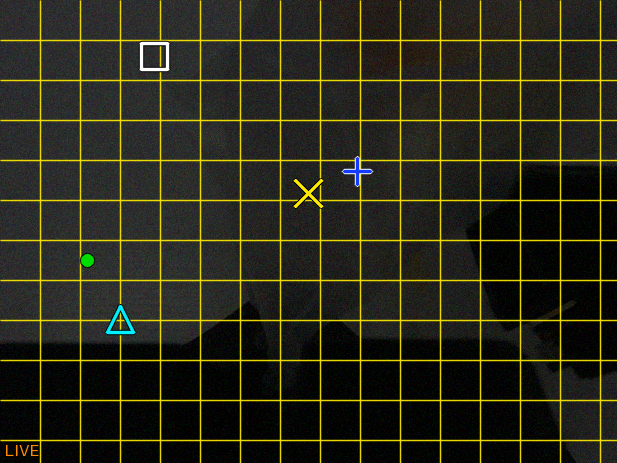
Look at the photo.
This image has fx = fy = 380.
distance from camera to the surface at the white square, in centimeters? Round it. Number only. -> 29
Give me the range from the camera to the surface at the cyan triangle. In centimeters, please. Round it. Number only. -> 24
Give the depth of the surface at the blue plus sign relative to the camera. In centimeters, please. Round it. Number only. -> 27
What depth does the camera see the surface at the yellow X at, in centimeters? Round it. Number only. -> 27
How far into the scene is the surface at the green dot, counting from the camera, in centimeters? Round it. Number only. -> 24
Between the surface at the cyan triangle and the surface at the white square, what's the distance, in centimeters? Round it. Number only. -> 20
